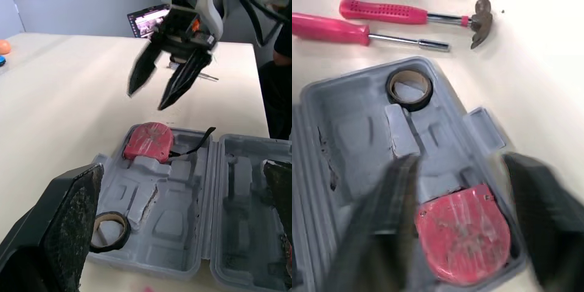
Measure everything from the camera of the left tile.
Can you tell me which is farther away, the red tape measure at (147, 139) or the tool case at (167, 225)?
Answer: The red tape measure
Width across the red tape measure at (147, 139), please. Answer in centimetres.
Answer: About 5.9 cm
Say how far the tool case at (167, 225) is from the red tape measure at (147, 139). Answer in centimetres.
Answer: About 12.5 cm
